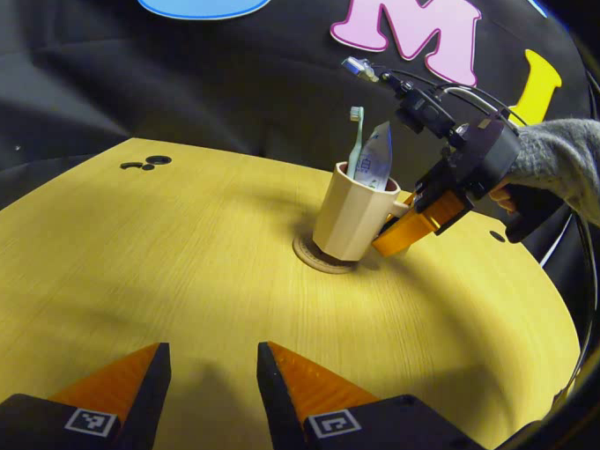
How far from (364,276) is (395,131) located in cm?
41.3

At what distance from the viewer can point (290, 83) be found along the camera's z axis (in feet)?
1.68

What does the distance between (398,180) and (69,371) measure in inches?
28.97

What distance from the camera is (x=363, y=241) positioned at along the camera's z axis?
0.32 m

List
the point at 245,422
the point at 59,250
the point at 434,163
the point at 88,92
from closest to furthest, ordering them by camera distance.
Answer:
the point at 245,422 < the point at 59,250 < the point at 88,92 < the point at 434,163

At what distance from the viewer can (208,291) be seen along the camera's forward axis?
26.0 cm

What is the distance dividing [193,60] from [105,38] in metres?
0.21

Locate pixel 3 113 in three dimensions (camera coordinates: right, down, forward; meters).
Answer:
(-0.636, -0.308, 0.315)

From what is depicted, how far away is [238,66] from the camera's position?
1.568 ft

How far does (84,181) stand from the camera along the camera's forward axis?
0.37 meters

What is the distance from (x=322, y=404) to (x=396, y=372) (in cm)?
18.6

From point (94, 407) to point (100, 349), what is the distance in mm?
136

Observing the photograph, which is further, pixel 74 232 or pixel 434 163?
pixel 434 163

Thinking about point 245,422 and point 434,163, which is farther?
point 434,163

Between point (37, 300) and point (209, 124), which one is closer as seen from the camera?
point (37, 300)

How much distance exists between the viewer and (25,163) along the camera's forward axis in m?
0.42

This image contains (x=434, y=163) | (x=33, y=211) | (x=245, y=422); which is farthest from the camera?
(x=434, y=163)

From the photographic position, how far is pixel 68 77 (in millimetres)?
390

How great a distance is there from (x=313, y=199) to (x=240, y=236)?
203 millimetres

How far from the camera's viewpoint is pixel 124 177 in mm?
414

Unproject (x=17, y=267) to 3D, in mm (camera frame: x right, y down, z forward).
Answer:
(-292, 54, 182)

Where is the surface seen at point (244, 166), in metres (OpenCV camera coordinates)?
(-0.113, -0.140, 0.576)

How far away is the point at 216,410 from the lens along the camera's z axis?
155 millimetres
